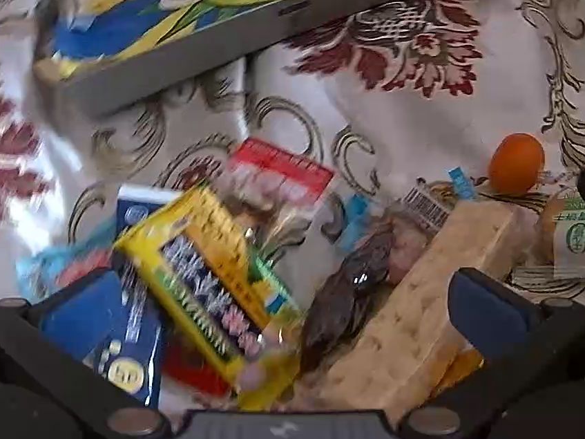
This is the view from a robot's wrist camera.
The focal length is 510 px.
If rows were numbered upward starting from the bottom edge, which of the yellow printed snack packet at (190, 252) or the pale nougat-like bar would be in a lower-numbered row?
A: the pale nougat-like bar
B: the yellow printed snack packet
=> A
Which of the yellow printed snack packet at (190, 252) or the pale nougat-like bar leaves more empty space between itself and the top of the image?
A: the pale nougat-like bar
B: the yellow printed snack packet
=> A
Compared with the pale nougat-like bar, which side edge of the frame is the yellow printed snack packet at (190, 252) closer to, left or right?
A: right
B: left
=> B
Which way should the pale nougat-like bar slide to get farther from the centre of the photo, right or left?
A: left
B: right
=> B
